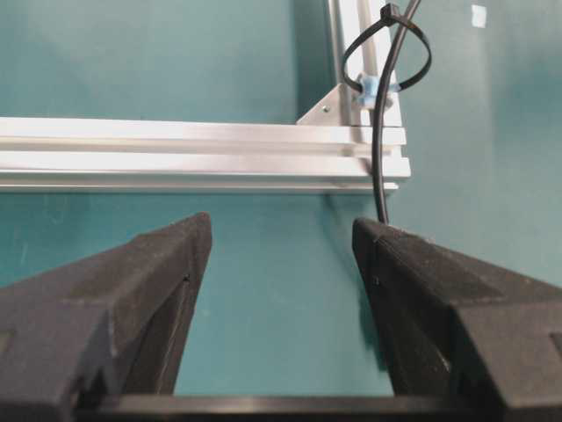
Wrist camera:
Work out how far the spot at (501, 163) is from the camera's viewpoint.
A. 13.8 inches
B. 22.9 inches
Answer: A. 13.8 inches
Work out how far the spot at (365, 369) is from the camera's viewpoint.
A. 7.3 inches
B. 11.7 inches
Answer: B. 11.7 inches
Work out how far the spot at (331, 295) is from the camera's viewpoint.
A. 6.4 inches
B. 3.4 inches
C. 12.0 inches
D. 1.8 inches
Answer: C. 12.0 inches
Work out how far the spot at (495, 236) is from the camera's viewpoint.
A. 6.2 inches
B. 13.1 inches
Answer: B. 13.1 inches
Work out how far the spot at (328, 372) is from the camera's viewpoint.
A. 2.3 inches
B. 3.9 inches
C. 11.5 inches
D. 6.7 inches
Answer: C. 11.5 inches
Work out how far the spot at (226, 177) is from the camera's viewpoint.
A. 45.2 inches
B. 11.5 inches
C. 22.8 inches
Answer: B. 11.5 inches
